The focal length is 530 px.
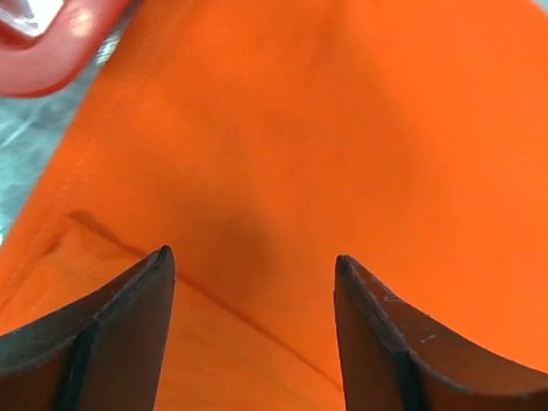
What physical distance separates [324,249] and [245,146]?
68 millimetres

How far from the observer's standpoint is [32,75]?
143mm

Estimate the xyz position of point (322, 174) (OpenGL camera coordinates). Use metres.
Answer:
(0.024, 0.015, -0.262)

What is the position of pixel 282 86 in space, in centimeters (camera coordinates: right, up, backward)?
(0.4, 5.6, -24.6)

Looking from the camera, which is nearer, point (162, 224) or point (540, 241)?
point (162, 224)

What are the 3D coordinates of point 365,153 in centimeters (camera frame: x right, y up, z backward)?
(4.7, 2.7, -26.8)

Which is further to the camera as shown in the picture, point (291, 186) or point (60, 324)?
point (291, 186)

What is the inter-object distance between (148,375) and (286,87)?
161 mm

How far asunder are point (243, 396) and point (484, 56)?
22.2cm

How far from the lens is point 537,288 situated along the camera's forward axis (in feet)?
1.08

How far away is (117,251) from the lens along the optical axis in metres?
0.23

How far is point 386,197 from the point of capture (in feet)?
0.91

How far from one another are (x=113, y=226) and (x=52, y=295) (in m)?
0.04

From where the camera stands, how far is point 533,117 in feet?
0.99

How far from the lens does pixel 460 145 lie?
288 millimetres

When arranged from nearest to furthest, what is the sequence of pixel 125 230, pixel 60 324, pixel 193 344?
pixel 60 324 < pixel 125 230 < pixel 193 344

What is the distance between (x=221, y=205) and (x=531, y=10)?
0.20 meters

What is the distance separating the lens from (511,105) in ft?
0.97

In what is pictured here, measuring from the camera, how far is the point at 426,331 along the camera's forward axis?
9.2cm

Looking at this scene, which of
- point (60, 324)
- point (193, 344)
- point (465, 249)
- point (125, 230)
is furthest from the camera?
point (465, 249)

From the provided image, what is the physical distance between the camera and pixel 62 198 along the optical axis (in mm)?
223

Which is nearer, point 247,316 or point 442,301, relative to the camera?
point 247,316

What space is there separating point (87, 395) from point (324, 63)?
0.663 ft
